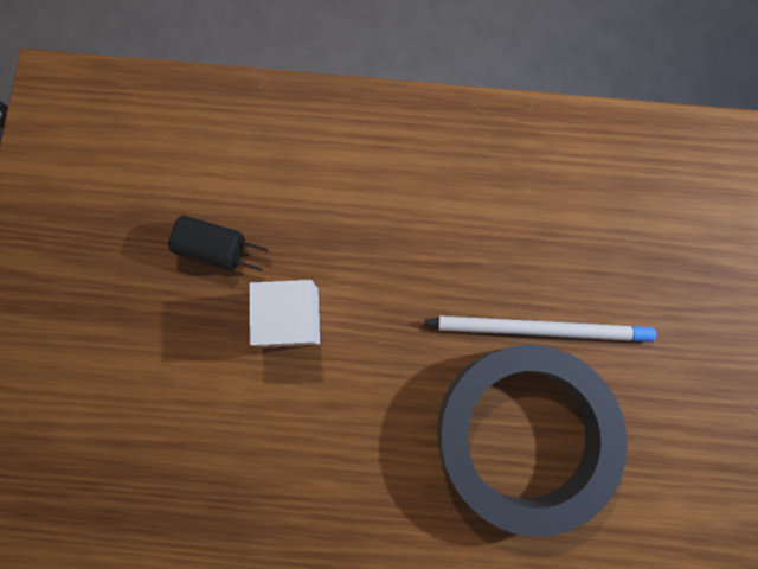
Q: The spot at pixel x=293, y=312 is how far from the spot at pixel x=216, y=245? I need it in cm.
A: 6.6
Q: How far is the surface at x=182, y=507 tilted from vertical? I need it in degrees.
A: 90
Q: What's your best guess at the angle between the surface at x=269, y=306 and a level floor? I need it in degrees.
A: 0
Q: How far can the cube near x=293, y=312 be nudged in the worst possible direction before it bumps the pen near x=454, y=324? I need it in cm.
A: 6.3
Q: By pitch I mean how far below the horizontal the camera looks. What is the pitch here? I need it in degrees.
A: 81
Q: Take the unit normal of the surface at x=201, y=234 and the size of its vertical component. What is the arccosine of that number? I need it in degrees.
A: 2
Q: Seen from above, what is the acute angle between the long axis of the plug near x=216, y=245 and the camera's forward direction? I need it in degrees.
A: 74
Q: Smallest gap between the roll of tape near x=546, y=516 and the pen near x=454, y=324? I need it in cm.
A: 0.7
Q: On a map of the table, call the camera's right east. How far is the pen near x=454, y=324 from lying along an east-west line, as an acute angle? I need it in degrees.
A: 3
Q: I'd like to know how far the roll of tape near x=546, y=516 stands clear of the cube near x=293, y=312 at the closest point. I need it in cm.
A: 8.4
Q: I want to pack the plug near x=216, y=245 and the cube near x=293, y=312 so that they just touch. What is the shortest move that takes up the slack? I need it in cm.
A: 1.1
